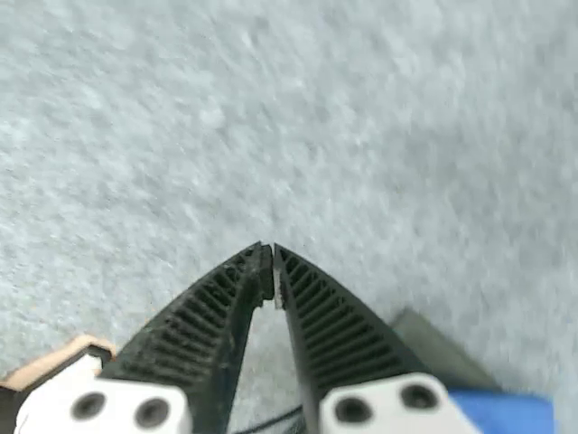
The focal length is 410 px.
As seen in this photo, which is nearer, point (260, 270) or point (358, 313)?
point (358, 313)

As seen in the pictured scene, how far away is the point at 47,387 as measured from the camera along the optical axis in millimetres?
252

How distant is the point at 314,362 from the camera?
0.09 metres

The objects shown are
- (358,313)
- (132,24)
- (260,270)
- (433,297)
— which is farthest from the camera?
(433,297)

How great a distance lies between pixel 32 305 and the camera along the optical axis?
24.8 centimetres

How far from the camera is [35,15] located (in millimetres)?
206

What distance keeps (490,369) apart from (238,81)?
0.851 ft

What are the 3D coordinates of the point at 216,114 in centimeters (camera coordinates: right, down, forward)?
(-3.7, -5.4, 22.6)

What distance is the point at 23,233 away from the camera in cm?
23.6

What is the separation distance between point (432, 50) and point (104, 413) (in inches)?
9.01

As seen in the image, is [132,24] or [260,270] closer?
[260,270]

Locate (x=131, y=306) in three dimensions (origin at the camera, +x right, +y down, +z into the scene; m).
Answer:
(-0.094, 0.058, 0.254)

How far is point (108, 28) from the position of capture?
21.1 centimetres

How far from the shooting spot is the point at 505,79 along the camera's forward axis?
0.773 feet

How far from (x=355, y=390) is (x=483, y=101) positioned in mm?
213

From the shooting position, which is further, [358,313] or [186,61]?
[186,61]

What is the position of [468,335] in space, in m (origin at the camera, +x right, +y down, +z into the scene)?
(0.126, 0.085, 0.283)

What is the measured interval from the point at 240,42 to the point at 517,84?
16.0 cm

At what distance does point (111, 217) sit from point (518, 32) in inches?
9.98

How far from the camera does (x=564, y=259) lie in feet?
0.90

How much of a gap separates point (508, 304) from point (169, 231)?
22.9cm

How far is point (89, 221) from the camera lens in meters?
0.24

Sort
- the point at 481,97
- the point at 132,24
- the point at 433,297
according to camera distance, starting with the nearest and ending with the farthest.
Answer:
the point at 132,24 < the point at 481,97 < the point at 433,297
